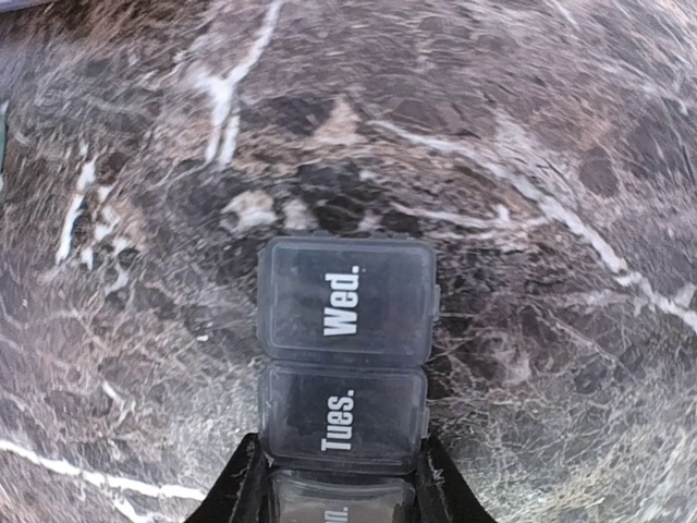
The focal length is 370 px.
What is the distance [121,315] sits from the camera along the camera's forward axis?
110mm

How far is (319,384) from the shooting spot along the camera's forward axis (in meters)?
0.081

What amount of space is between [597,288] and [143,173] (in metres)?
0.151

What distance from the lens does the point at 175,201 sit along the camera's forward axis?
0.356 feet

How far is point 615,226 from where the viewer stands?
0.098 meters

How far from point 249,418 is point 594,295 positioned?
4.53 inches

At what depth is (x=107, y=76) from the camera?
0.111 meters

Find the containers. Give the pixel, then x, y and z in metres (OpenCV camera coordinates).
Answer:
(346, 361), at (0.002, 0.022, 0.081)

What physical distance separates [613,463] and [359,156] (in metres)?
0.142

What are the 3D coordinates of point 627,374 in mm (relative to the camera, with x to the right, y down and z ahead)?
(99, 38, 98)

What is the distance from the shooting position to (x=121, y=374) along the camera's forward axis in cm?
11.1

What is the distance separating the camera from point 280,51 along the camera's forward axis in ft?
0.347

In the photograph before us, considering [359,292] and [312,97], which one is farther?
[312,97]

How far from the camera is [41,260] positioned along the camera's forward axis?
0.113 meters

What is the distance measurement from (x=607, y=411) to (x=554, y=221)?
0.226 feet

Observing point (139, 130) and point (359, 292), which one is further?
point (139, 130)

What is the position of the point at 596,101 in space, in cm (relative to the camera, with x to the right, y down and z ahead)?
(8.8, -5.4, 9.8)

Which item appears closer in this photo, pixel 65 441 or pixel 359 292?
pixel 359 292
